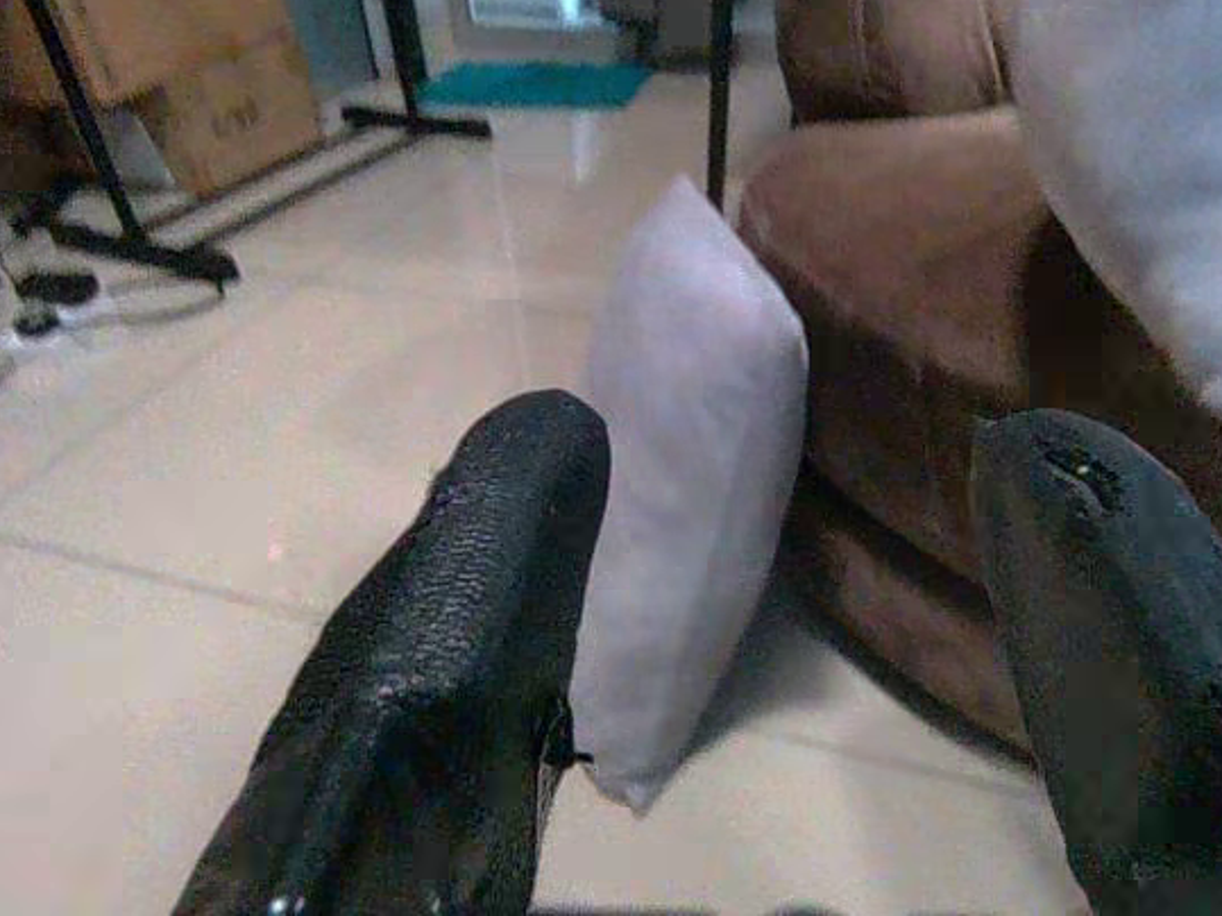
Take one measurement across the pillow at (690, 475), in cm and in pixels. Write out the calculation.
True size ≈ 40.7 cm
Edge pixels: (674, 769), (706, 203)
Size in the image = √((706 − 674)² + (769 − 203)²) = 567 px
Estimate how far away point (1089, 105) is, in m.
0.326
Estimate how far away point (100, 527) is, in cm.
92.7
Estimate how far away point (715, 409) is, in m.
0.535
